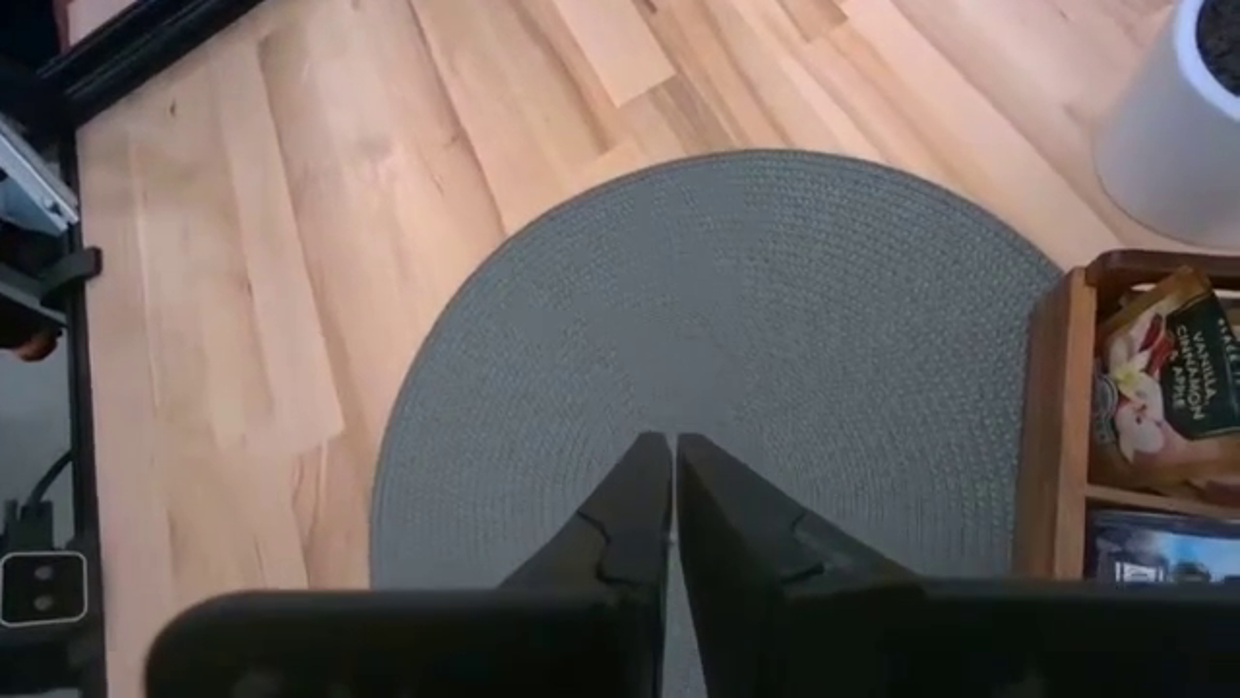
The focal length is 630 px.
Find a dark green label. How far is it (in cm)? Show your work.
Pixel: (1198, 375)
Endpoints: (1199, 299), (1199, 437)
Apparent size = 437 − 299 = 138 px
Actual size ≈ 4.4 cm
Distance from the camera = focal length × actual size ÷ apparent size = 630 × 4.4 ÷ 138 = 20.1 cm
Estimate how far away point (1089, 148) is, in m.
0.291
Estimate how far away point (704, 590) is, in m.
0.088
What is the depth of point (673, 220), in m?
0.346
